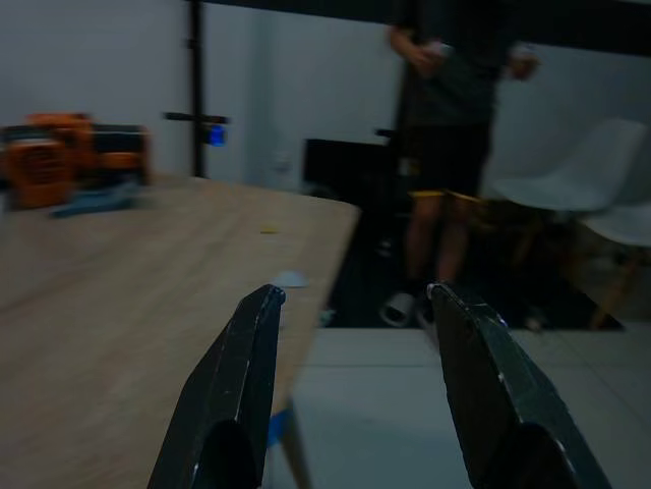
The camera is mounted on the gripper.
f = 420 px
**Question:** What's the z-distance of the point at (x=237, y=280) from the camera?
**Answer:** 16.7 inches

**Question:** What's the z-distance of the point at (x=461, y=434) from the camera?
**Answer:** 3.3 inches

**Question:** What's the z-distance of the point at (x=24, y=441) from the camera?
**Answer:** 9.5 inches

